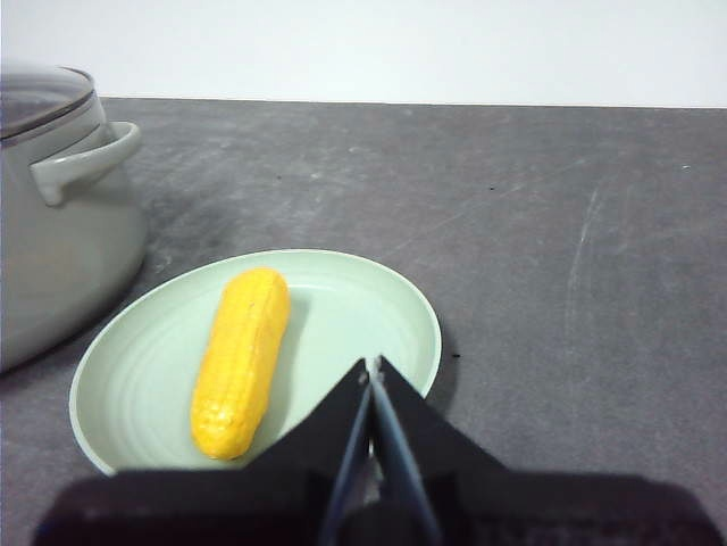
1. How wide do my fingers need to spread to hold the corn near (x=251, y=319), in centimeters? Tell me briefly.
The span of the corn near (x=251, y=319) from edge to edge is 3.6cm.
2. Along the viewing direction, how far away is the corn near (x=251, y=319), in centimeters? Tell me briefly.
The depth of the corn near (x=251, y=319) is 28.6cm.
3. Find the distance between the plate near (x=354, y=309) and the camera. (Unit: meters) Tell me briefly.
Seen from the camera, the plate near (x=354, y=309) lies at a depth of 0.341m.
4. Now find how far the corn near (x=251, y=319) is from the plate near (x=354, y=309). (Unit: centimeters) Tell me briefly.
The plate near (x=354, y=309) and the corn near (x=251, y=319) sit about 7.8cm from each other.
